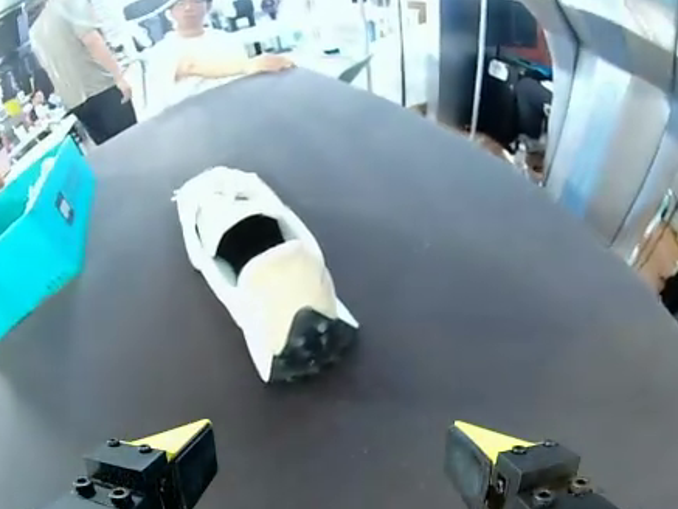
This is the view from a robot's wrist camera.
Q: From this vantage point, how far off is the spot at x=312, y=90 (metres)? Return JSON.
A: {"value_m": 0.72}
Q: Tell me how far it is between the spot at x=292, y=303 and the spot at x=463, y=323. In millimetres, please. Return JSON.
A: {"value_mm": 165}
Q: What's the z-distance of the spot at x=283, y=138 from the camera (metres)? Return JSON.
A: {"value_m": 0.55}
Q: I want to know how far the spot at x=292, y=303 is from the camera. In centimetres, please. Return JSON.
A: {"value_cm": 20}
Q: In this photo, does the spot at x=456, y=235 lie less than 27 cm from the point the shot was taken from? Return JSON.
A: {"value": false}
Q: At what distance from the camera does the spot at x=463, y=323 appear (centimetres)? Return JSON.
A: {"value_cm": 28}
